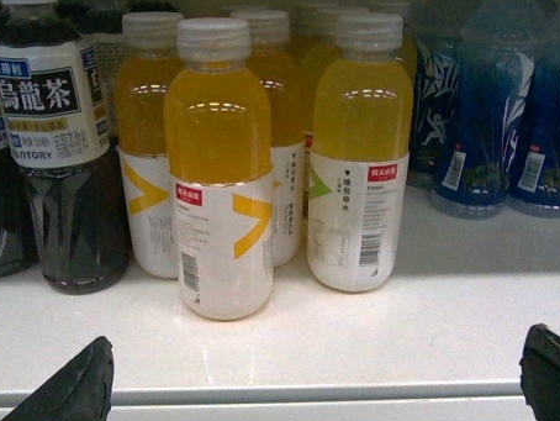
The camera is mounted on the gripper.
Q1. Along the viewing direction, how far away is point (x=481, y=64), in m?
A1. 0.424 m

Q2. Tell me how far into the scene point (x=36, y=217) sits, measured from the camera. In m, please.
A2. 0.328 m

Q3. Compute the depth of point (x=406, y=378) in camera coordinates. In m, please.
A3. 0.282 m

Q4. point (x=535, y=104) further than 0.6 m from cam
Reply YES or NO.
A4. NO

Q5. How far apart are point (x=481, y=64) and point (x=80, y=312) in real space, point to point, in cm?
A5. 37.2 cm

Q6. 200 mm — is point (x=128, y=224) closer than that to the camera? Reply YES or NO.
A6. NO

